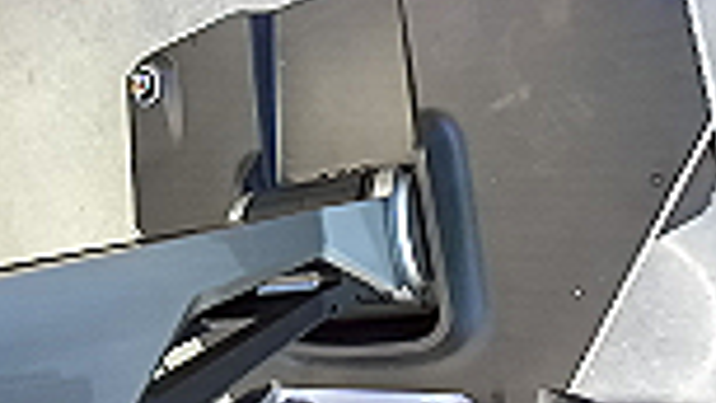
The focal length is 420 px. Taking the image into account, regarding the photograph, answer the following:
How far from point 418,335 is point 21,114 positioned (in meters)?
1.241

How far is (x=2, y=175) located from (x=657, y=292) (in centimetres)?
152.4

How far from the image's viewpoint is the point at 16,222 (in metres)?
1.147

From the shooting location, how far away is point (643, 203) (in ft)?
1.106

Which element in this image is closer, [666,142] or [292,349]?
[666,142]

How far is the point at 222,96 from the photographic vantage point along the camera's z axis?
0.526 metres

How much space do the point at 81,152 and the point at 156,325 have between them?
107.3 cm

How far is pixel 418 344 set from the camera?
0.369 meters

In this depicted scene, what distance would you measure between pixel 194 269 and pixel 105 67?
101.1 centimetres

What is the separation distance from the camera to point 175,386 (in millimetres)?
169

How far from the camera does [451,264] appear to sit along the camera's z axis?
0.370 metres

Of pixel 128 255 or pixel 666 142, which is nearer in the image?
pixel 128 255

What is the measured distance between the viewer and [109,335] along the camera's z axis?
13.5cm

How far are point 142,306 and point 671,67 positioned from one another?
401mm

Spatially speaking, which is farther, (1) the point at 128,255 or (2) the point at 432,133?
(2) the point at 432,133

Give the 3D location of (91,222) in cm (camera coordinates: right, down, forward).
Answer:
(-65.7, 5.2, 102.6)

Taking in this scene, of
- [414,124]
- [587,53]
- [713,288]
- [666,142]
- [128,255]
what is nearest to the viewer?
[128,255]

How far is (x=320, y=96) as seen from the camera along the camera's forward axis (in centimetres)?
51.3

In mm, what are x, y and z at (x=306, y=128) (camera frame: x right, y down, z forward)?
(-63, -88, 515)

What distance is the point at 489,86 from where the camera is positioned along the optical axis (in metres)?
0.390

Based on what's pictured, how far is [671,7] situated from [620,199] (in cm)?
15.6

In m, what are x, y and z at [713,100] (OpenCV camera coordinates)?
(0.268, -0.076, 0.324)

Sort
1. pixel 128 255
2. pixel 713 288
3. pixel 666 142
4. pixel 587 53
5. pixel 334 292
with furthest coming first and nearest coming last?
pixel 713 288 → pixel 587 53 → pixel 666 142 → pixel 334 292 → pixel 128 255
